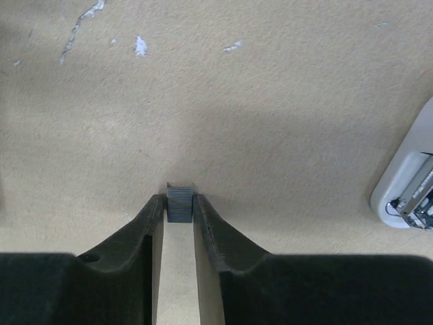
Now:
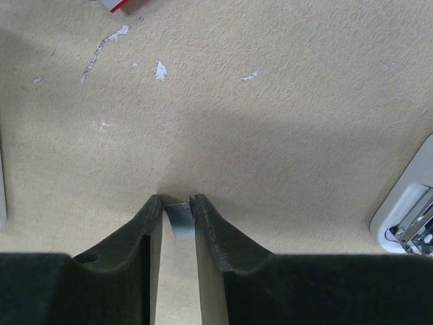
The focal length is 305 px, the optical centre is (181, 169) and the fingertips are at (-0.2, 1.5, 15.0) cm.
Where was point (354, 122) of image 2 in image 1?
[346, 90]
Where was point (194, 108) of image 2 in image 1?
[177, 84]
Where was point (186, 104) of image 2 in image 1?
[169, 79]
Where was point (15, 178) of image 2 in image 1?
[2, 167]
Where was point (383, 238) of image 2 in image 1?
[384, 213]
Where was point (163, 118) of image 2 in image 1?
[146, 96]
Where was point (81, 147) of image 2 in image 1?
[66, 131]
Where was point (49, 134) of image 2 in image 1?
[33, 119]
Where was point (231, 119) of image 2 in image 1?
[216, 93]
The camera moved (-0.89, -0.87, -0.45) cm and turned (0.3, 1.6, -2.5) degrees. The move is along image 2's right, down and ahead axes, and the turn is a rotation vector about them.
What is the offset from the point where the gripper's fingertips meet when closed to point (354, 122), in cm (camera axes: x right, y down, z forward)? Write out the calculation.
Same point in image 1: (346, 90)
Lens distortion: small
With the camera's turn undone = (346, 90) rotated by (-0.3, -1.6, 2.5) degrees = (338, 100)
Disparity in y = 100 - 122 = -22 px
Pixels from centre = 100 - 169 = -69 px
Depth = (focal length * move down - pixels from centre * move ahead) / disparity = (305 * (-0.87) - (-69) * (-0.45)) / (-22) = (-265.35 - 31.05) / (-22) = -296.4 / (-22) = 13.5 cm
Right of the camera = (x - centre x) * depth / focal length = (354 - 181) * 13.5 / 305 = 7.7 cm
Down from the camera = (y - centre y) * depth / focal length = (122 - 169) * 13.5 / 305 = -2.1 cm
Offset = (right, down, depth) - fingertips = (7.7, -2.1, 13.5) - (-0.2, 1.5, 15.0) = (7.9, -3.6, -1.5) cm
Between the fingers? no
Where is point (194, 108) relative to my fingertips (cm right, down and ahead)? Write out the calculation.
Same point in image 1: (177, 84)
Lens distortion: small
With the camera's turn undone = (177, 84) rotated by (-0.3, -1.6, 2.5) degrees = (172, 85)
Disparity in y = 85 - 108 = -23 px
Pixels from centre = 85 - 169 = -84 px
Depth = (focal length * move down - pixels from centre * move ahead) / disparity = (305 * (-0.87) - (-84) * (-0.45)) / (-23) = (-265.35 - 37.8) / (-23) = -303.15 / (-23) = 13.2 cm
Right of the camera = (x - centre x) * depth / focal length = (194 - 181) * 13.2 / 305 = 0.6 cm
Down from the camera = (y - centre y) * depth / focal length = (108 - 169) * 13.2 / 305 = -2.6 cm
Offset = (right, down, depth) - fingertips = (0.6, -2.6, 13.2) - (-0.2, 1.5, 15.0) = (0.8, -4.1, -1.8) cm
Between the fingers? no
